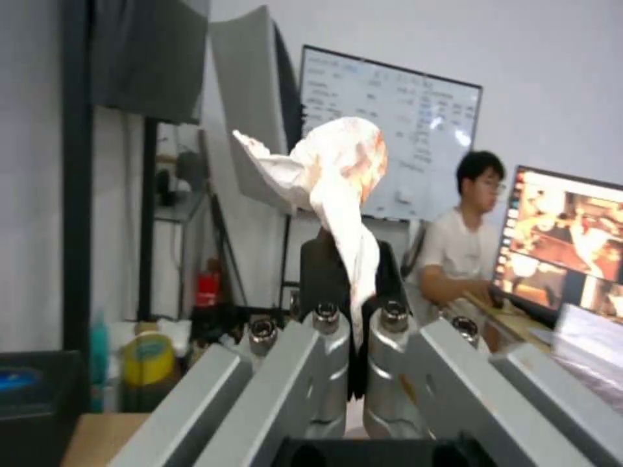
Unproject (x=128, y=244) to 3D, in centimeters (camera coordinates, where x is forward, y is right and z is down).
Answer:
(109.6, -64.3, 3.0)

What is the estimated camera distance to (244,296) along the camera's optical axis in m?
2.788

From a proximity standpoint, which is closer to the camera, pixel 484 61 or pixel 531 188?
pixel 531 188

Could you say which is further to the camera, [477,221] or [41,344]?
[477,221]

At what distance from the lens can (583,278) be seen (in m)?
1.031

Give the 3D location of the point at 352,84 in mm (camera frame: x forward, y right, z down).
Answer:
(2562, 323, -904)

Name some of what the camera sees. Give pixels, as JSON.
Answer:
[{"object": "crumpled white tissue", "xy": [337, 169]}]

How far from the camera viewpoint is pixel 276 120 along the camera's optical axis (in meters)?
1.352

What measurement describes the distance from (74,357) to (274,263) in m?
2.314

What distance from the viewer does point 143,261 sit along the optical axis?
1.160 meters

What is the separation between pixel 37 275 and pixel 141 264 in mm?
535

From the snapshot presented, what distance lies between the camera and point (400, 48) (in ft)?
8.417

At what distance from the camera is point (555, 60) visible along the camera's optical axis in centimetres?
269.4

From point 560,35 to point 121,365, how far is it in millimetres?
3536

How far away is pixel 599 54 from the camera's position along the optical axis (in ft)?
8.910

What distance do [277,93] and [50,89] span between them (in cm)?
84.4

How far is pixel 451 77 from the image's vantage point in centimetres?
265.1

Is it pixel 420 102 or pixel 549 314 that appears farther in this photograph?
pixel 420 102
